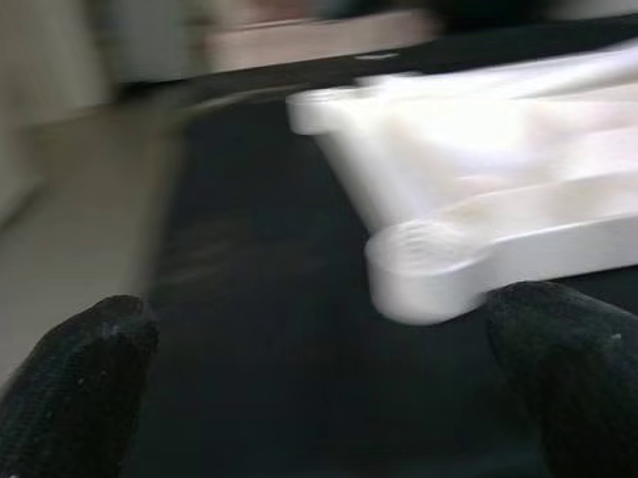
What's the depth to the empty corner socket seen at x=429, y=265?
It's 0.268 m away.
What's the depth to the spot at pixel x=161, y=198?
It's 0.465 m away.
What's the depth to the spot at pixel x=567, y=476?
It's 0.078 m away.
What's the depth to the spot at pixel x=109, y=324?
It's 0.081 m away.
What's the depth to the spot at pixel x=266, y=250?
It's 0.372 m away.
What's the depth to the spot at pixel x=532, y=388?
It's 0.084 m away.
